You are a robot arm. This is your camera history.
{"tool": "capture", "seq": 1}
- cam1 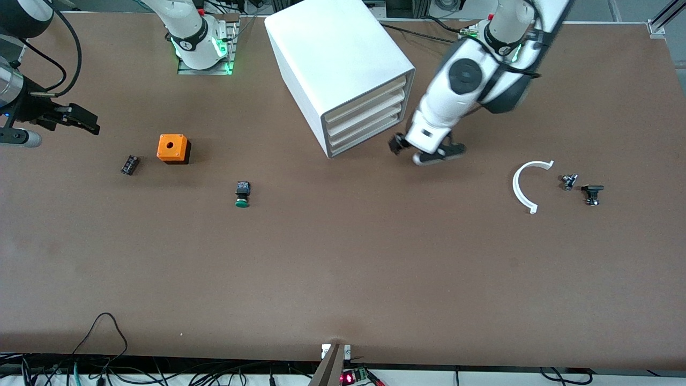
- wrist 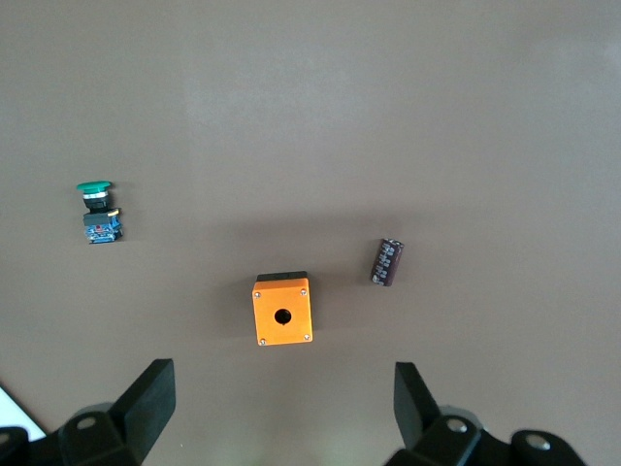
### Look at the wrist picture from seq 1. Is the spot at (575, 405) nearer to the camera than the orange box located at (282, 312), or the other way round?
the orange box located at (282, 312)

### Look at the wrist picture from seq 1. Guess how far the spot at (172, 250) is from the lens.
about 0.52m

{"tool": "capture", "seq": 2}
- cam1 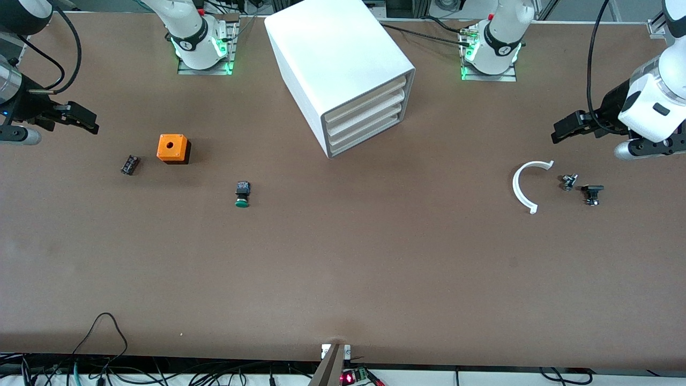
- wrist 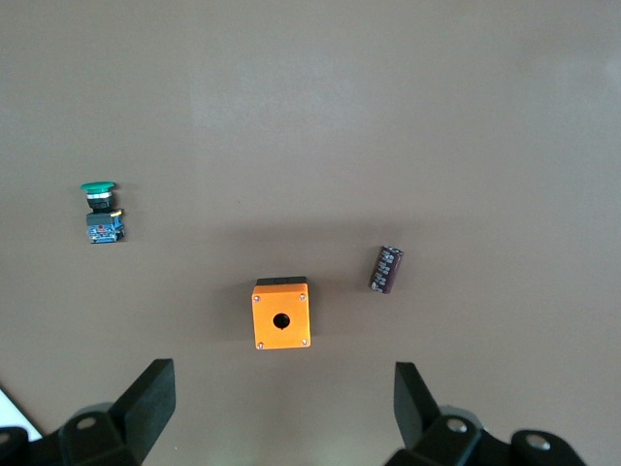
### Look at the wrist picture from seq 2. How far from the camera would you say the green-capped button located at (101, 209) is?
about 0.48m

